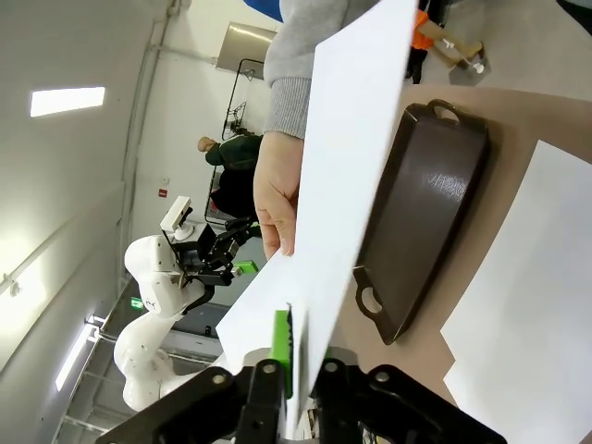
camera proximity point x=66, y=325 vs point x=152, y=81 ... point x=66, y=325
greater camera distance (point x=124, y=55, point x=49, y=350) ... point x=124, y=55
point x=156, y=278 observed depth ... 0.6 meters
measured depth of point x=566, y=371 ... 0.2 meters
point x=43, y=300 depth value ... 2.1 meters
